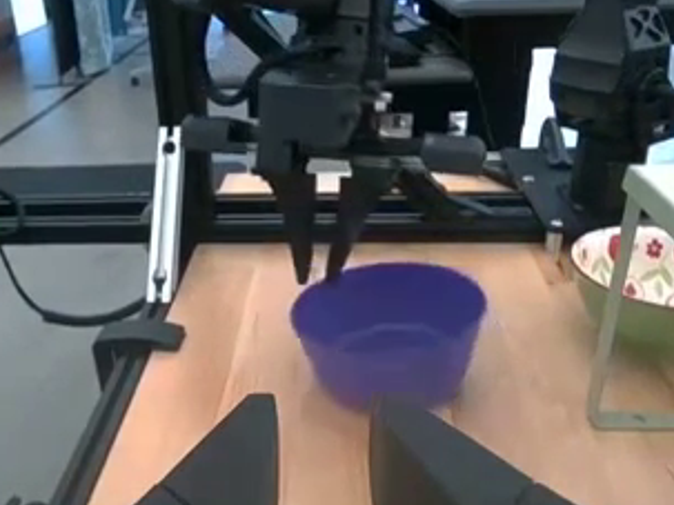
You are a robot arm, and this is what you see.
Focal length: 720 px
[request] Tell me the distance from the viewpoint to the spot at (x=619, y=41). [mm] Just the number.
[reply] 580
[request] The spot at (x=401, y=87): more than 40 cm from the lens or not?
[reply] Yes.
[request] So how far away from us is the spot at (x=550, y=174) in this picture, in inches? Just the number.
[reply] 29.0
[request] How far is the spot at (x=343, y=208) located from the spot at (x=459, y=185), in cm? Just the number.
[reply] 33.9
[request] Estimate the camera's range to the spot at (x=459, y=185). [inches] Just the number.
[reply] 29.9
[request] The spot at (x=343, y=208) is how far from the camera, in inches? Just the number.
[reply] 17.5
